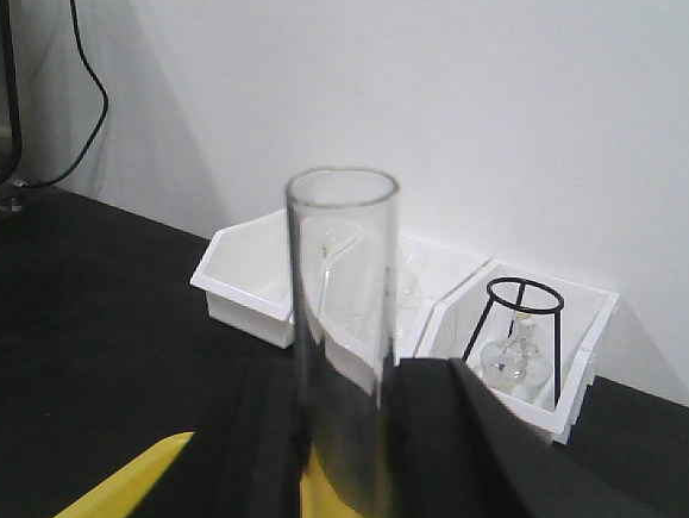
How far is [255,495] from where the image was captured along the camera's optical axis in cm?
7.7

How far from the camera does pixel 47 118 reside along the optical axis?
3.944ft

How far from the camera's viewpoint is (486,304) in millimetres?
700

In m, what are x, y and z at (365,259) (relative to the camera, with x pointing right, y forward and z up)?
(0.004, 0.106, 0.000)

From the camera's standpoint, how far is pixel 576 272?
73.2cm

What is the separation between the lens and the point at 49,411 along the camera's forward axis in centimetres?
59.5

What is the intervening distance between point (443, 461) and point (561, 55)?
2.242 feet

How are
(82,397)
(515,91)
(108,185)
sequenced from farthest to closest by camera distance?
(108,185), (515,91), (82,397)

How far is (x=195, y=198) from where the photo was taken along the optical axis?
105.1 cm

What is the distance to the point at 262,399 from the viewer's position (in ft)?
0.332

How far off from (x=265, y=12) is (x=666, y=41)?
0.534 m

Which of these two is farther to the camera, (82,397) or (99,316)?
(99,316)

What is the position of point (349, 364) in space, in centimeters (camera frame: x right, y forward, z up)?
(0.1, 10.2, -1.8)

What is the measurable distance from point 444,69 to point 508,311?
31.9 centimetres

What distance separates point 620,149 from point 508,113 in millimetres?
134

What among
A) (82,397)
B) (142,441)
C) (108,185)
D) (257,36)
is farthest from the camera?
(108,185)

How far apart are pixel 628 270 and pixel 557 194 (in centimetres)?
12.1

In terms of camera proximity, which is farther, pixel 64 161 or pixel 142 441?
pixel 64 161

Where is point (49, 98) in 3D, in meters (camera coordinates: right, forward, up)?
(-0.592, 1.181, 0.323)

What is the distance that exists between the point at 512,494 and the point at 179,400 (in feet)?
1.965

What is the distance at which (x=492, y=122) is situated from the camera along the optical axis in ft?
2.408

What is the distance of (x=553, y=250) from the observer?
0.739 meters
